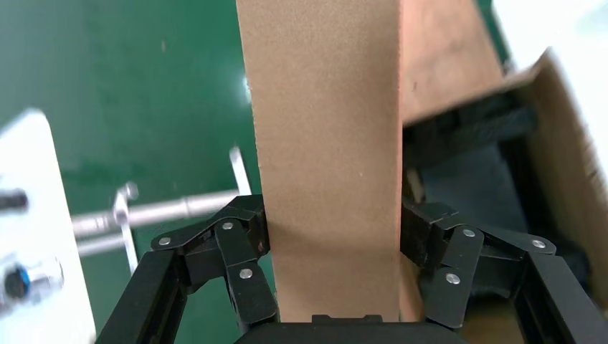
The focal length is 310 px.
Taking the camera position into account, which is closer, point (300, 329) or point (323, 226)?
point (300, 329)

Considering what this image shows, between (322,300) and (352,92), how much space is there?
9.4 cm

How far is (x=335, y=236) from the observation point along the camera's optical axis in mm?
130

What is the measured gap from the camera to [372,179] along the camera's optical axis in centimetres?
11.8

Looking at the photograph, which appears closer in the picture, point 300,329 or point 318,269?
point 300,329

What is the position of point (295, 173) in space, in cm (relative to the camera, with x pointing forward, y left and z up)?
(12.4, 0.4, 0.1)

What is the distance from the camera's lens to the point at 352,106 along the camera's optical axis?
0.362ft

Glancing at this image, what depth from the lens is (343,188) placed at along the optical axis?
0.122 meters

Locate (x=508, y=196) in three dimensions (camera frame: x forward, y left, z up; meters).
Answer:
(0.616, -0.405, -0.040)

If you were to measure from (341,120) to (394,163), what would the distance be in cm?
2.5

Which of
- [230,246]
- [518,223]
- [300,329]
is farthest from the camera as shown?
[518,223]

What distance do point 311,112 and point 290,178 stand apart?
2.8cm

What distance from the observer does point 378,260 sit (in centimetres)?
13.1

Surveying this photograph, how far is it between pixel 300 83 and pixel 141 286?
8.3cm

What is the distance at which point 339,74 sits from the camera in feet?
0.353

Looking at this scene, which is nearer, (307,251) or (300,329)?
(300,329)

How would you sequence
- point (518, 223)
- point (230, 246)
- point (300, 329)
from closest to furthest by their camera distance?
1. point (300, 329)
2. point (230, 246)
3. point (518, 223)

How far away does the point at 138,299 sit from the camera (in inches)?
3.40

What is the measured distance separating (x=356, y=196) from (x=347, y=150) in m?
0.019

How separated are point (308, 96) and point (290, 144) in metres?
0.020

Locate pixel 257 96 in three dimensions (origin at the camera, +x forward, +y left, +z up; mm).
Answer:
(116, 17, 29)

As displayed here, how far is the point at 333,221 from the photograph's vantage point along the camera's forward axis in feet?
0.420

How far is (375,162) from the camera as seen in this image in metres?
0.116
